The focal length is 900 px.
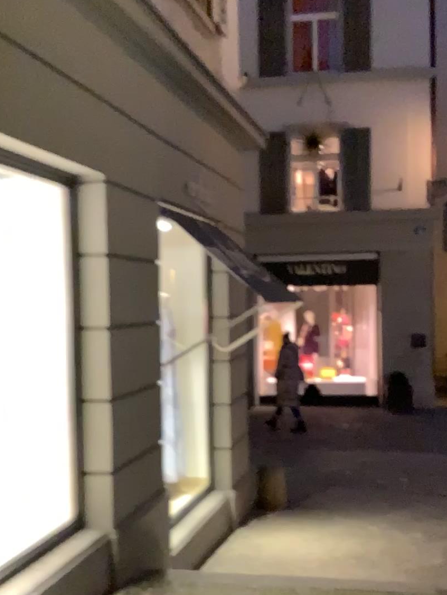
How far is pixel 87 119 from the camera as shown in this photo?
15.1 feet

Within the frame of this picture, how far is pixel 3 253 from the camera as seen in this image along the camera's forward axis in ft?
16.3

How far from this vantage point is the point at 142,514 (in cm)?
495

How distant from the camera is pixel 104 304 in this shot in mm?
4944

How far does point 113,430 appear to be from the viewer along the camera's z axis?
16.1 ft

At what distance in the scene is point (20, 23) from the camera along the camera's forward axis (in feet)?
12.5

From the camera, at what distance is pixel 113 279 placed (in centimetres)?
499

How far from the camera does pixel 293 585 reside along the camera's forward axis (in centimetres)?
476
